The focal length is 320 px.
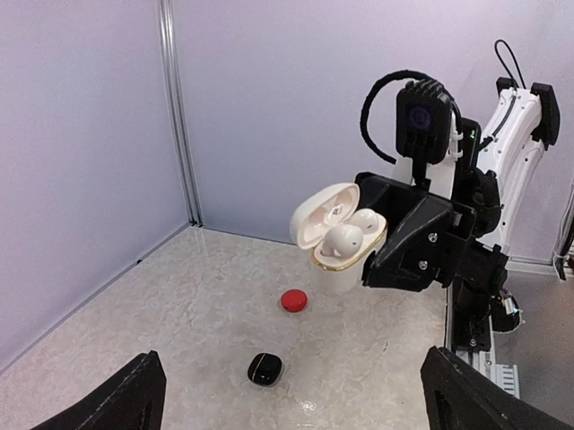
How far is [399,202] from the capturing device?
0.217 m

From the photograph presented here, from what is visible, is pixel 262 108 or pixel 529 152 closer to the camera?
pixel 529 152

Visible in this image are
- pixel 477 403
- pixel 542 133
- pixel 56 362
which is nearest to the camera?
pixel 477 403

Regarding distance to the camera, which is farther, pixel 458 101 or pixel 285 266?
pixel 285 266

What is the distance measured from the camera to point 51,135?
1.676ft

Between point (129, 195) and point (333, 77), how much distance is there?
1.857 feet

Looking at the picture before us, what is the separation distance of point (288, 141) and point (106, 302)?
0.563 meters

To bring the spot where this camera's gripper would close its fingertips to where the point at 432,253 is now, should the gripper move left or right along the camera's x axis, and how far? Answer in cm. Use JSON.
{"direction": "right", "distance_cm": 9.7}

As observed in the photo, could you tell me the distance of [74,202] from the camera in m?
0.590

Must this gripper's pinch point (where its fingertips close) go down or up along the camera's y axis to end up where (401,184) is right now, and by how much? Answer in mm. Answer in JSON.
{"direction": "up", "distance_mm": 74}

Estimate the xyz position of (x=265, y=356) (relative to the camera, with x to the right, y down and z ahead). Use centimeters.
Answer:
(-3.5, 21.3, 44.5)

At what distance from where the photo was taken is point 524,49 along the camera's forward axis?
44.3 centimetres

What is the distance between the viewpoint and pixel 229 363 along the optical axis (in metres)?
0.460

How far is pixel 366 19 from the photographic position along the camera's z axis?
1.822ft

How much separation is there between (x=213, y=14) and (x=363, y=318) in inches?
30.54

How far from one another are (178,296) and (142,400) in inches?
22.84

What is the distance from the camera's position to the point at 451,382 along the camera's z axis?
7.4 cm

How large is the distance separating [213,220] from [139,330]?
479 millimetres

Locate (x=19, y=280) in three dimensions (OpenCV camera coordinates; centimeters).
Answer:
(-54.2, 13.2, 46.8)

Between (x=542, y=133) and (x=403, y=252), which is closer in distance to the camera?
(x=403, y=252)

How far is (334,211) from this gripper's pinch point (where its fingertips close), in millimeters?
92

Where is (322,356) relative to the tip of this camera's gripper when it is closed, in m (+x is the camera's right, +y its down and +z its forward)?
(0.053, 0.171, 0.371)

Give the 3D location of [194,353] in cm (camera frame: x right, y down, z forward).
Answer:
(-15.7, 23.0, 48.0)

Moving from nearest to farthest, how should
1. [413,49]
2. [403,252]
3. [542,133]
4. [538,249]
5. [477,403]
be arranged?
[477,403], [403,252], [542,133], [413,49], [538,249]

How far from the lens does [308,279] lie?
0.649m

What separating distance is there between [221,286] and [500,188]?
53.9 centimetres

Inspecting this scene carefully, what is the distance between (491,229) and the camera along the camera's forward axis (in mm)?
306
